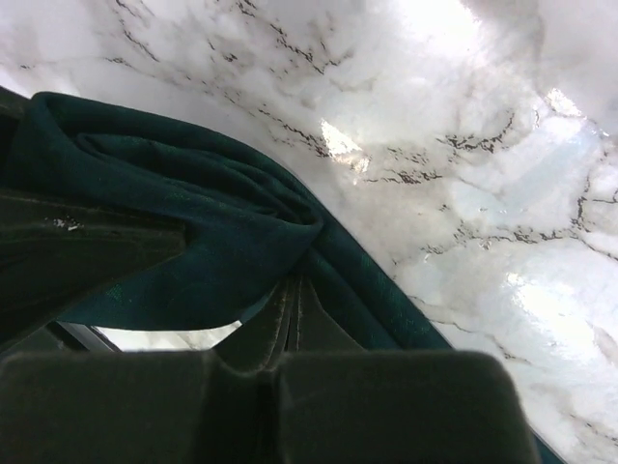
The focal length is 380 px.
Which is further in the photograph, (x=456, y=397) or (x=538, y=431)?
(x=538, y=431)

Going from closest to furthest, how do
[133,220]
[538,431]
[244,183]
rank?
[133,220]
[244,183]
[538,431]

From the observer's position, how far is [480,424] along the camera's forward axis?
0.098 ft

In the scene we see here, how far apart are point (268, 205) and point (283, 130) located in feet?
0.09

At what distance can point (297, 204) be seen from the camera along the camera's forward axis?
133mm

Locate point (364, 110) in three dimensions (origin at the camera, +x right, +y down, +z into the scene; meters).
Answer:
(0.017, -0.040, 0.122)

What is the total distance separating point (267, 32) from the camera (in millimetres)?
123

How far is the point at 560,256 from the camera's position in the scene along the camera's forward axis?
118 millimetres

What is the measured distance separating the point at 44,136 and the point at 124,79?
78 mm

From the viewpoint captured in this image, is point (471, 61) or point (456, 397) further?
point (471, 61)

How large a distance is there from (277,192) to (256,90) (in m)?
0.04

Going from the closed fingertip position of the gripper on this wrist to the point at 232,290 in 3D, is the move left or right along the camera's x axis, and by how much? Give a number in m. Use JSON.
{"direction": "left", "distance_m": 0.022}

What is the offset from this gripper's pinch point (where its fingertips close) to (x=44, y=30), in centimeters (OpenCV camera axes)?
(-10.3, -10.3, 0.4)

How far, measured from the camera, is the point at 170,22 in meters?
0.13

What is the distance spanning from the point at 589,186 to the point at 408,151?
5.2 centimetres

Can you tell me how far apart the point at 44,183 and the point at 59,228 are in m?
0.02

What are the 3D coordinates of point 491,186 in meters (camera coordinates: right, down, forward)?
(0.056, -0.015, 0.117)

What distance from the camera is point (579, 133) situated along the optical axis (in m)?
0.10

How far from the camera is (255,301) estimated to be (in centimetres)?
14.0

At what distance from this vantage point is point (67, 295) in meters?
0.10

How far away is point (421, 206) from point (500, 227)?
2.6 centimetres

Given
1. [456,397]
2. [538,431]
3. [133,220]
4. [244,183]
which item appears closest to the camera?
[456,397]

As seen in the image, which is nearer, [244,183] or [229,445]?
[229,445]

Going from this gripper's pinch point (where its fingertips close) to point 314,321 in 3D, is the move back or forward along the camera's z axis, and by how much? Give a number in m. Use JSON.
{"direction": "back", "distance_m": 0.054}

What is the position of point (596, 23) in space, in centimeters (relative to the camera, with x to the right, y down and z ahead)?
(7.2, -5.3, 9.5)

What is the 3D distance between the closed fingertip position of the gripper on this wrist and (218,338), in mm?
63

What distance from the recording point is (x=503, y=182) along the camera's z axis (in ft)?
0.38
